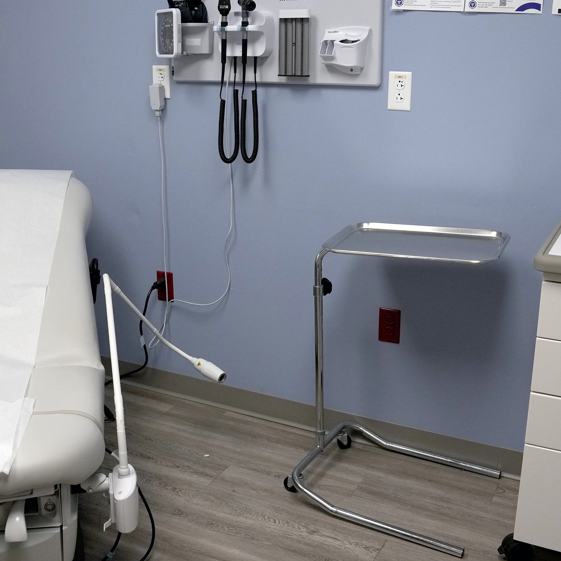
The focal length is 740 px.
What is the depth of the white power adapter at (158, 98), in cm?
249.0
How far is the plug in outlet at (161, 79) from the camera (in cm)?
250.2
